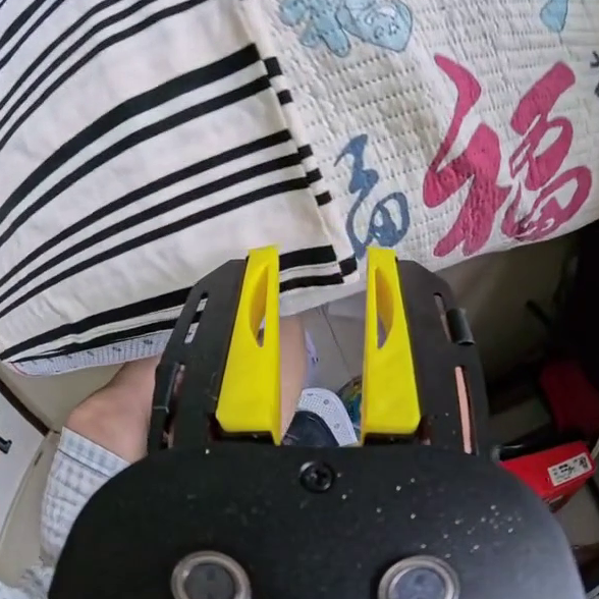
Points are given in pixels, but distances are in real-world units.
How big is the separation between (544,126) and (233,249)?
0.240 meters

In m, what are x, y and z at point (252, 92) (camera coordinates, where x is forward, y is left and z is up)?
(0.134, 0.030, 0.116)

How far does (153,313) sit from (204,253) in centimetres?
7.2

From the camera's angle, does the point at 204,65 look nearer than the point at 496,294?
Yes

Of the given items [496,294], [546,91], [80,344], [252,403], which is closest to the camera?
[252,403]

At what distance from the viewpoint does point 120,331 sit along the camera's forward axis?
0.731 ft

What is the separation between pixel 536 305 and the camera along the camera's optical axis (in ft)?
2.479

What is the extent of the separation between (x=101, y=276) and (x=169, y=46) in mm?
173

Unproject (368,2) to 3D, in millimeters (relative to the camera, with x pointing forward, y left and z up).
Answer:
(102, -36, 168)

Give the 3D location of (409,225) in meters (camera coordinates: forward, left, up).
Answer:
(0.179, -0.074, 0.049)

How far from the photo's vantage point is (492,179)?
6.02 inches

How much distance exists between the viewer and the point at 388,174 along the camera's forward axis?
16.1 cm

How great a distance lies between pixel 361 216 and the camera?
0.578 feet

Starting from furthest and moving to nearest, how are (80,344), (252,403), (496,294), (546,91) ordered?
(496,294)
(80,344)
(546,91)
(252,403)

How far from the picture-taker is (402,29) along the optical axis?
10.9 centimetres

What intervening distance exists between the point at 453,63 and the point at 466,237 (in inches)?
4.87

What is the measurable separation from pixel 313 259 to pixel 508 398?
1091mm

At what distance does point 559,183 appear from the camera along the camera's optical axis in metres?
0.151

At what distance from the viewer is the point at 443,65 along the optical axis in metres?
0.118

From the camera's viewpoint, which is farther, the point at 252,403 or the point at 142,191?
the point at 142,191

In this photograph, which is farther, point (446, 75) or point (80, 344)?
point (80, 344)

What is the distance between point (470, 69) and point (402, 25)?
0.169 feet

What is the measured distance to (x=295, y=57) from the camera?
12.5cm
